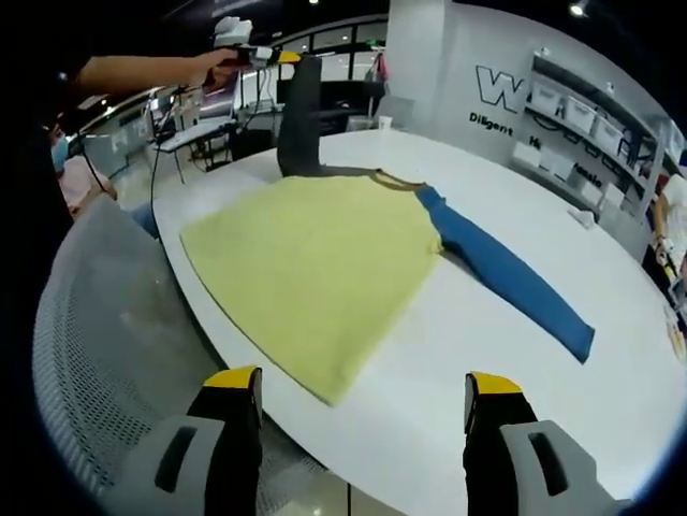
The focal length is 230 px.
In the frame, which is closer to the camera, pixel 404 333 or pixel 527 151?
pixel 404 333

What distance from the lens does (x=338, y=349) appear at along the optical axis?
198 mm

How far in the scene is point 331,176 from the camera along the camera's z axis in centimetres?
46.3

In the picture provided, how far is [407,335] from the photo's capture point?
21.3cm

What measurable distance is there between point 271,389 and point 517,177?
1067 millimetres

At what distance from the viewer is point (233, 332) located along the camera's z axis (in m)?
0.201

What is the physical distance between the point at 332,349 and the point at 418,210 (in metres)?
0.289

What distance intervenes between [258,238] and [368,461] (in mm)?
304

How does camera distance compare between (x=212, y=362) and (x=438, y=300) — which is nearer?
(x=212, y=362)

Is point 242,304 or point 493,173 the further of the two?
point 493,173

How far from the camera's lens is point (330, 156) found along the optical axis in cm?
60.4

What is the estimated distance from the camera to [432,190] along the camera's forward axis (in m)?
0.437

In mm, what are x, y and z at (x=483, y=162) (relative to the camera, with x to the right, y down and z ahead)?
(544, -454, 781)

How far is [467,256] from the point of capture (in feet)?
0.945

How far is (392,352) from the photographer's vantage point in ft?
0.657

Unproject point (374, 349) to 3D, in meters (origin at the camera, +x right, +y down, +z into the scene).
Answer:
(0.017, 0.074, 0.200)

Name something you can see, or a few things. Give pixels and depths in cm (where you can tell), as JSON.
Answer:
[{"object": "white table", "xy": [463, 354], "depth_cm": 19.8}, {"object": "grey mesh chair", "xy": [96, 354]}]

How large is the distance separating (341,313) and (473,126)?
9.008ft
